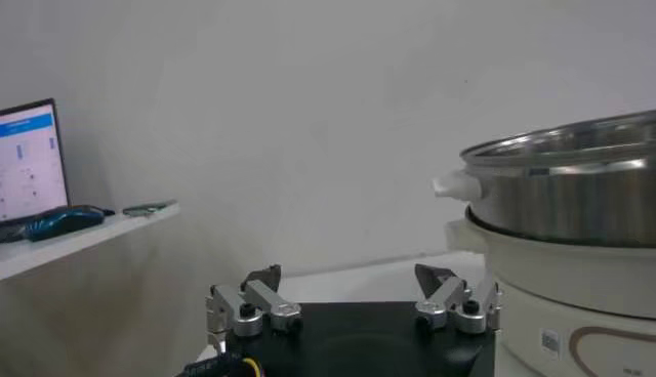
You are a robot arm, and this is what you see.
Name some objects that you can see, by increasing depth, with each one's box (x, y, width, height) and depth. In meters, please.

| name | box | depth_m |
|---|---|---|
| stainless steel steamer pot | [434, 111, 222, 136] | 0.245 |
| white electric cooker | [434, 112, 222, 265] | 0.266 |
| teal computer mouse | [24, 205, 90, 36] | 0.487 |
| laptop | [0, 98, 70, 144] | 0.689 |

